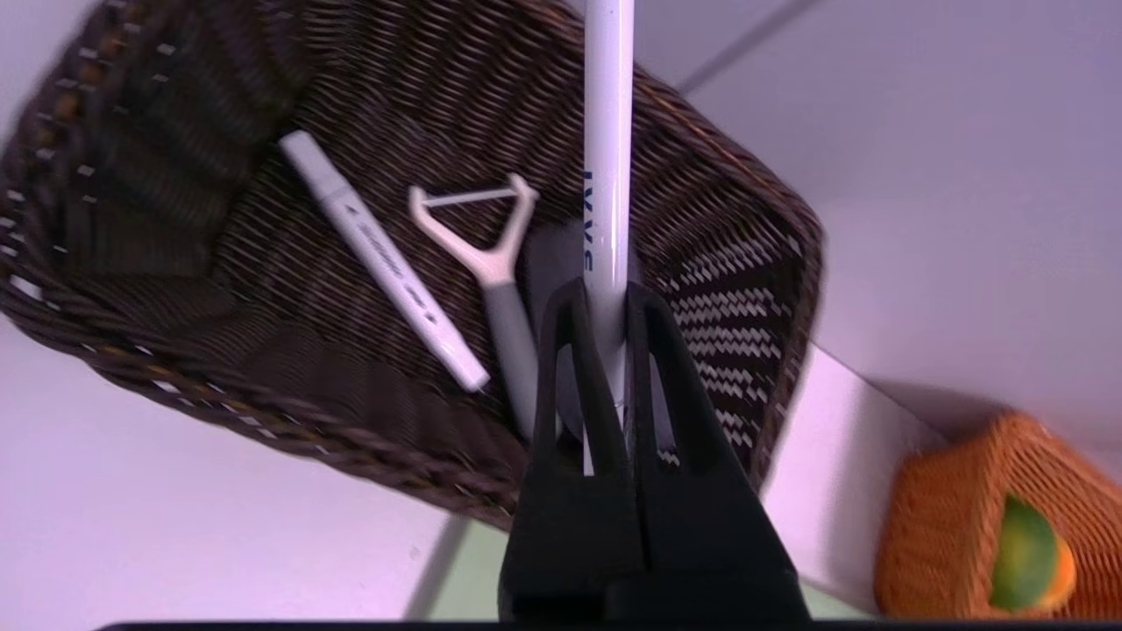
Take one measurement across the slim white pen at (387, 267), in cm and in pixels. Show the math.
Real size ≈ 15.5 cm
Opposite edges: (289, 133), (477, 389)
Apparent size = √((477 − 289)² + (389 − 133)²) = 318 px
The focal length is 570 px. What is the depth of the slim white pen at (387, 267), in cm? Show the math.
Depth = focal length × real size / apparent size = 570 × 15.5 / 318 = 27.8 cm
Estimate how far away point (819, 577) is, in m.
0.404
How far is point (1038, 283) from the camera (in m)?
0.282
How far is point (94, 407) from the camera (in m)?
0.238
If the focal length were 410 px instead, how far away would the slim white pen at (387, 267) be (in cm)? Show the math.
Depth = focal length × real size / apparent size = 410 × 15.5 / 318 = 20.0 cm
